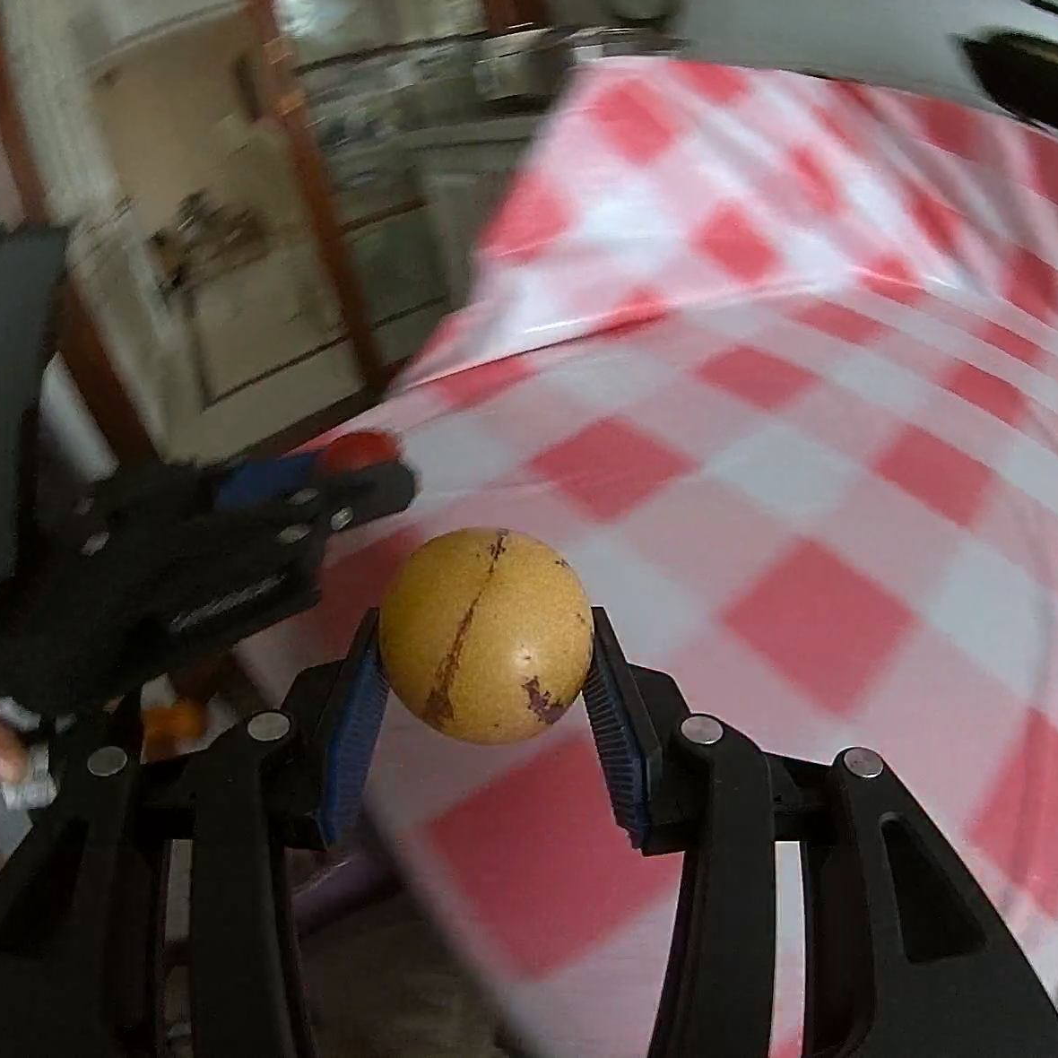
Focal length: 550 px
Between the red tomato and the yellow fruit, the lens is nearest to the yellow fruit.
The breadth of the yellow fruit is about 0.039 m.
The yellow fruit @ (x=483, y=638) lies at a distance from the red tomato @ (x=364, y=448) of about 0.121 m.
